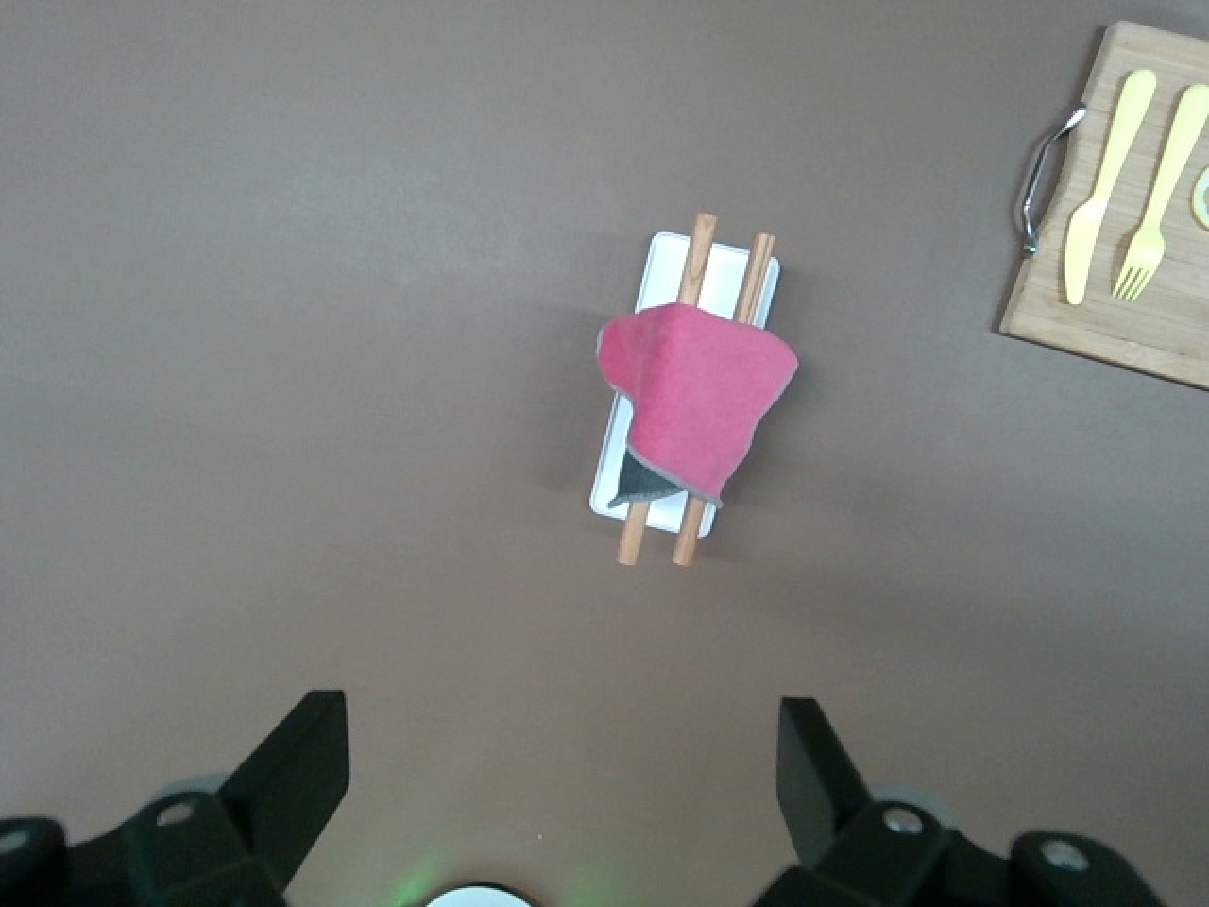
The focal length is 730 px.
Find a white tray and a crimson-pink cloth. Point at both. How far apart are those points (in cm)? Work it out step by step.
White tray: at (669, 246), depth ≈ 59.1 cm
Crimson-pink cloth: at (699, 373), depth ≈ 49.0 cm
Offset across the image ≈ 11.5 cm
Depth offset = 59.1 − 49.0 = 10.1 cm
Distance = √(offset across the image² + depth offset²) = √(11.5² + 10.1²) = 15.3 cm
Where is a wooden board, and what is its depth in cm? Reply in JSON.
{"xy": [1157, 335], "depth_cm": 57.7}
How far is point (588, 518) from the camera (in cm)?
64.0
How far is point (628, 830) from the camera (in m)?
0.685
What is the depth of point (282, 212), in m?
0.610
